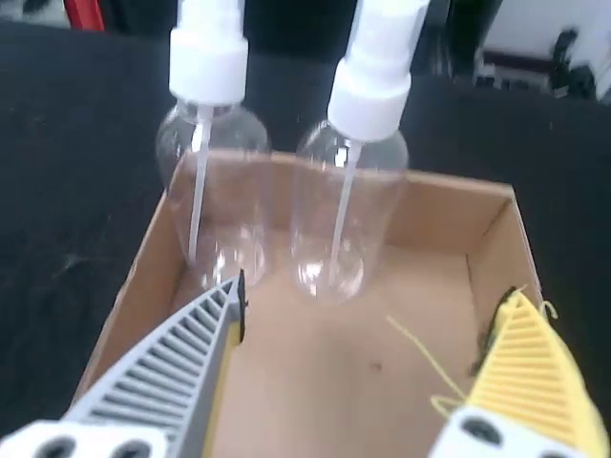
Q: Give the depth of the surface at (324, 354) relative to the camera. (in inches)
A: 8.0 in
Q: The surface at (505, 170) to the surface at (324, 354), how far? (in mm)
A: 181 mm
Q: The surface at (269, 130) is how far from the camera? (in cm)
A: 30.6 cm
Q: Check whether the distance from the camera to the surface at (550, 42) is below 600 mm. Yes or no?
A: no
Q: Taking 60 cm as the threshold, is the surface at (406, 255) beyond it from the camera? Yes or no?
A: no
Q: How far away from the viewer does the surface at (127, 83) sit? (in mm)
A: 329 mm
